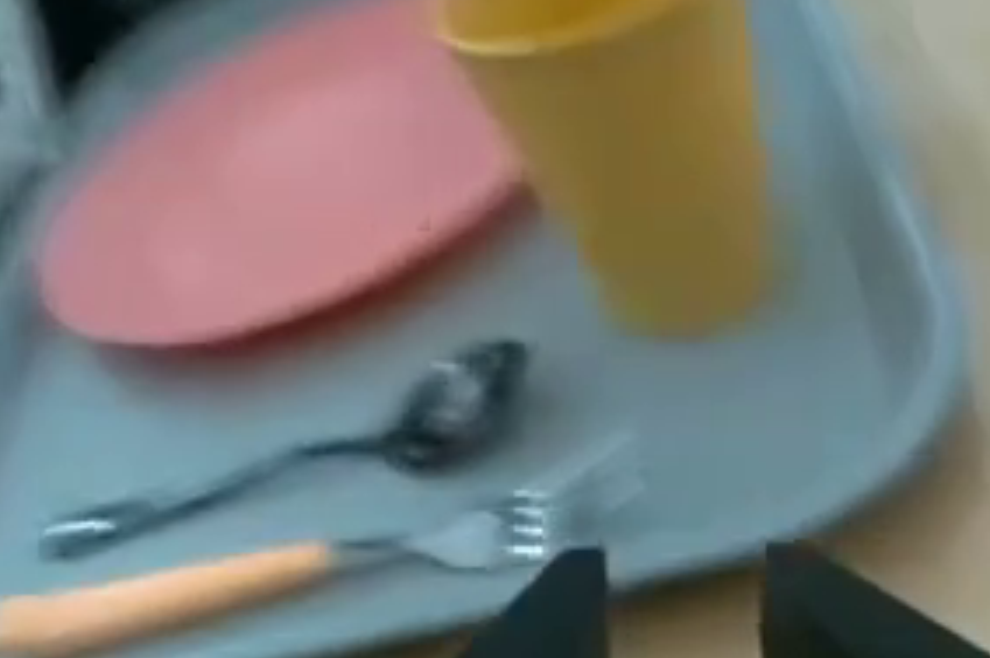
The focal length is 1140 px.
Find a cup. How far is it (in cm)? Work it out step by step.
Pixel: (655, 134)
Opposite edges: (501, 125), (755, 98)
Size in the image = sqrt((755 - 501)**2 + (125 - 98)**2) = 255 px
Physical size ~ 6.6 cm
Distance from the camera = focal length * physical size / size in the image = 1140 * 6.6 / 255 = 29.5 cm
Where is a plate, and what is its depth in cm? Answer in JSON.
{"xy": [313, 166], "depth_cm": 49.3}
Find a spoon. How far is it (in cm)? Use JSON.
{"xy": [453, 414], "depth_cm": 33.4}
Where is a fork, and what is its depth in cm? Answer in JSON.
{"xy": [533, 523], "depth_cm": 30.2}
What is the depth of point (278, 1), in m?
0.61
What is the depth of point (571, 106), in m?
0.27
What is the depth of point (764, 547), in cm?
26.5
